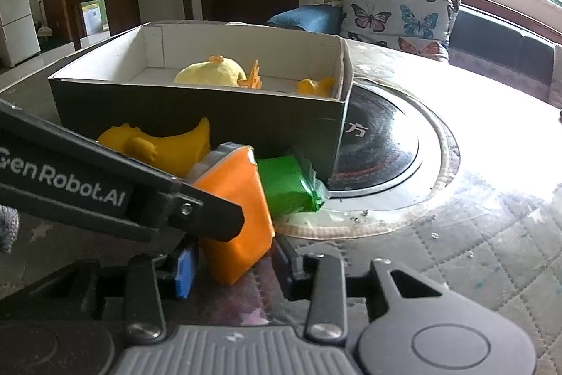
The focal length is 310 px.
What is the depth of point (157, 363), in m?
0.046
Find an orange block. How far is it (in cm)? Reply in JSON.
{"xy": [233, 179], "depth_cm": 15.1}
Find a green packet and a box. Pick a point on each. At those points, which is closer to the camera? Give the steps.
Green packet: at (291, 186), depth ≈ 20.0 cm
Box: at (94, 106), depth ≈ 26.4 cm
Depths: 20.0 < 26.4
Closer: green packet
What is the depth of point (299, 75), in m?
0.384
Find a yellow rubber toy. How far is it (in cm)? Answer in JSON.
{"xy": [173, 154], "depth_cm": 20.7}
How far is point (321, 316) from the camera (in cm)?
6.1
